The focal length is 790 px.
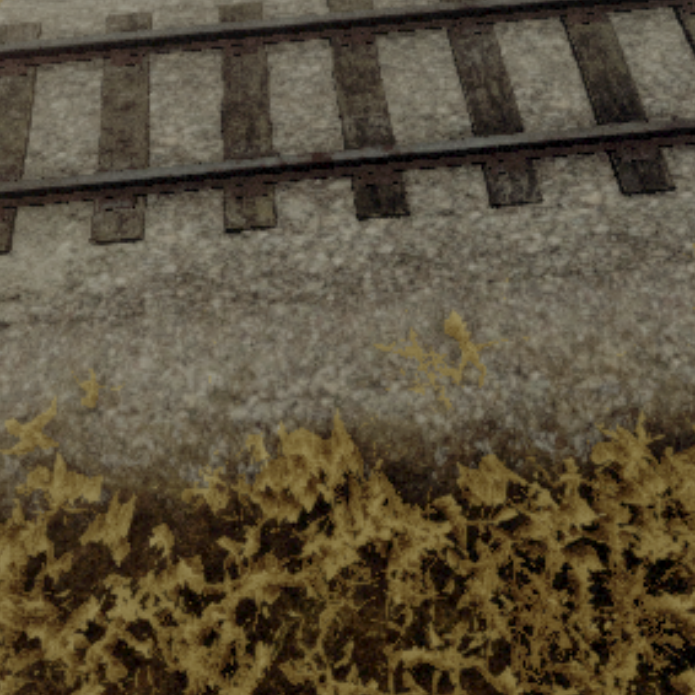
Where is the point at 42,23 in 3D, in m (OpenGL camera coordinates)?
(-2.87, 3.05, -6.91)

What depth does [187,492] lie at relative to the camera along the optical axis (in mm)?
5595

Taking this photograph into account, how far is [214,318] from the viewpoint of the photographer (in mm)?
5872

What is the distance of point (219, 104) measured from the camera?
21.3 ft

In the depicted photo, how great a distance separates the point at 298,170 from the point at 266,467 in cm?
232

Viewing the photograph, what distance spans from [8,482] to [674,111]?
590cm

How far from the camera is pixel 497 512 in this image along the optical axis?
580 centimetres

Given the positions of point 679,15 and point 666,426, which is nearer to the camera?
point 666,426

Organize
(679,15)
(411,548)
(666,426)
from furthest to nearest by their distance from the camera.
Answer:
(679,15) → (666,426) → (411,548)

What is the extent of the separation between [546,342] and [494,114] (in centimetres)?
198

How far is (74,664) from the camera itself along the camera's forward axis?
5404 millimetres

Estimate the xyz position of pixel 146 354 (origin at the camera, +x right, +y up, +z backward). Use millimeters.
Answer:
(-1481, -23, -5757)

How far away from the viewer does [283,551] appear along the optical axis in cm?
573

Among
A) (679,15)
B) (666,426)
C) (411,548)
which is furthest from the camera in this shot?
(679,15)

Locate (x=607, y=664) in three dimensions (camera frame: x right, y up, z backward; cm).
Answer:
(159, -190, -528)

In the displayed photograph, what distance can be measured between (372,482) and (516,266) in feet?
6.40

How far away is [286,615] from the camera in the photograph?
561 cm

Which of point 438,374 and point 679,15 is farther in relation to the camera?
point 679,15

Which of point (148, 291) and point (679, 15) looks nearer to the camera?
point (148, 291)

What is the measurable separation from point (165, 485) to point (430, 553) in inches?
74.9

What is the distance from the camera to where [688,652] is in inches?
218

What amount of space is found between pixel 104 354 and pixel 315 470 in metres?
1.78

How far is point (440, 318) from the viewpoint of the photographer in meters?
5.87
